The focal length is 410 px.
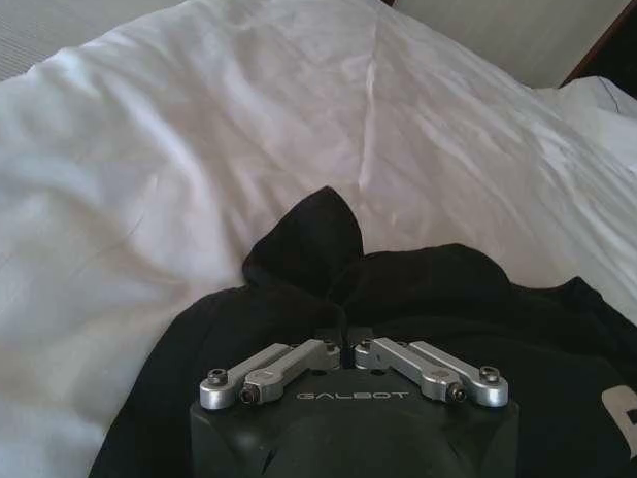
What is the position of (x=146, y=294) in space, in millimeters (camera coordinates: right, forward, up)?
(-84, 199, -27)

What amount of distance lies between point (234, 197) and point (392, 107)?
35.2cm

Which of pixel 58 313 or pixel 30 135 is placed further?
pixel 30 135

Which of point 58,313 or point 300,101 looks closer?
point 58,313

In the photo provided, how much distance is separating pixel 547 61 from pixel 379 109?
3.319 meters

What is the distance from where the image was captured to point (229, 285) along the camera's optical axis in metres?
0.224

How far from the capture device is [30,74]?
0.299 metres

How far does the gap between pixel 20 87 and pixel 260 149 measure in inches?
6.85

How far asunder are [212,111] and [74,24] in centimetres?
56.3

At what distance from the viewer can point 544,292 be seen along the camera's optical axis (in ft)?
1.296

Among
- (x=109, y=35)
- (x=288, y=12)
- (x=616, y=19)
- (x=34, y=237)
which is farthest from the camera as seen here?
(x=616, y=19)

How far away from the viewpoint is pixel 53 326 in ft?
0.545

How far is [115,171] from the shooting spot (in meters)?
0.249

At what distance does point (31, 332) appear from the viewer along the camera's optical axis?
16.1 centimetres

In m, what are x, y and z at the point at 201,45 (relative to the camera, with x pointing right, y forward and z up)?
(-0.130, 0.448, 0.214)

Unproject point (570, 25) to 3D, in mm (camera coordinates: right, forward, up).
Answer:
(1831, 2937, 1555)

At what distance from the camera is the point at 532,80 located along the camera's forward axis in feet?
10.390

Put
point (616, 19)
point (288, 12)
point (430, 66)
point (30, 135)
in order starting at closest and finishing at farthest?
point (30, 135) → point (288, 12) → point (430, 66) → point (616, 19)

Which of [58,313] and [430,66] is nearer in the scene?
[58,313]

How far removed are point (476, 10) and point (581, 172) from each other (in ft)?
9.090

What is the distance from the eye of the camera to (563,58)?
3073 mm

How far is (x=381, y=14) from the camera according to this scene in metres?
1.083

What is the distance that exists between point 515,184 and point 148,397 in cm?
52.7
